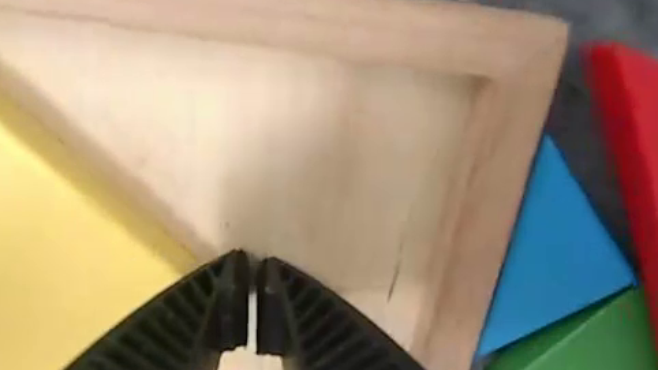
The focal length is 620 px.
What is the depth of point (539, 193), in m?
0.112
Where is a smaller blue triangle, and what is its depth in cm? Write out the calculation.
Position in the image: (550, 250)
Edge pixels: (511, 242), (635, 280)
Size in pixels = sqrt((635 - 511)^2 + (280 - 242)^2) = 130 px
Physical size: about 2.5 cm
Distance from the camera = focal length * physical size / size in pixels = 620 * 2.5 / 130 = 11.9 cm
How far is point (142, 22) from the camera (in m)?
0.102
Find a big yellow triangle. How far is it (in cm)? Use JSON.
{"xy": [12, 219], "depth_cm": 12.0}
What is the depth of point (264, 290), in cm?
11.4
